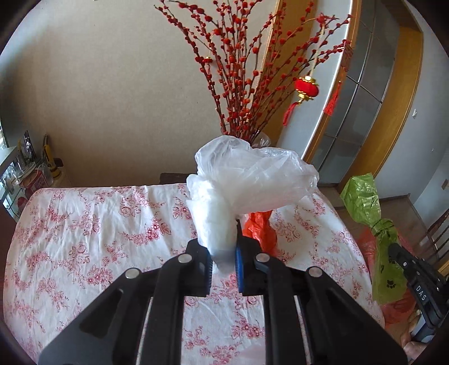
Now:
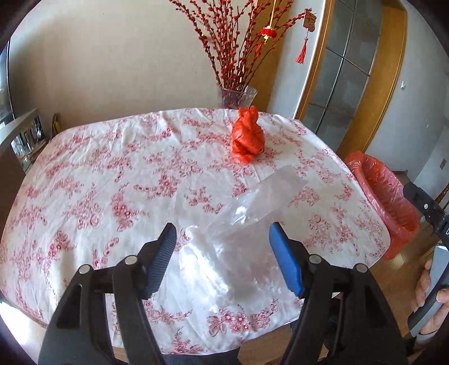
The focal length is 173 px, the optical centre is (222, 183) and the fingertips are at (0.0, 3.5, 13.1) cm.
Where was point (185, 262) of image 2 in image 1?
out of view
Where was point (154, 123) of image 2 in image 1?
[137, 212]
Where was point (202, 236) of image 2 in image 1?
out of view
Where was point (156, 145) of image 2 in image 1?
[141, 254]
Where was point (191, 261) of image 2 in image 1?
out of view
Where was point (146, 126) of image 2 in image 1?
[127, 215]
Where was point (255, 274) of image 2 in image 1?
out of view
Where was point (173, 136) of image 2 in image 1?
[161, 240]
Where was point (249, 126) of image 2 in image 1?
[261, 231]
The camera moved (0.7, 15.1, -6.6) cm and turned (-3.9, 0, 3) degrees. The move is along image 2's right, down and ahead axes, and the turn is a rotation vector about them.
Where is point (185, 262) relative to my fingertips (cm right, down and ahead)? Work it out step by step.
Same point in image 1: out of view, so can't triangulate
Depth by eye ≈ 15.0 cm
Right of the camera ≈ -3.6 cm
Down from the camera ≈ 7.5 cm
From the fingertips = (right, down, depth) - fingertips = (-3.6, 7.5, 15.0) - (0.0, 3.5, 13.1) = (-3.6, 4.0, 1.9) cm
Would the fingertips close on that exact spot? no
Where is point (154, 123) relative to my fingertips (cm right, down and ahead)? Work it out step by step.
Same point in image 1: (137, 212)
Lens distortion: too large to triangulate
Depth by eye ≈ 30.7 cm
Right of the camera ≈ -13.6 cm
Down from the camera ≈ -11.8 cm
From the fingertips = (right, down, depth) - fingertips = (-13.6, -11.8, 30.7) - (0.0, 3.5, 13.1) = (-13.6, -15.3, 17.6) cm
Would the fingertips close on that exact spot? no
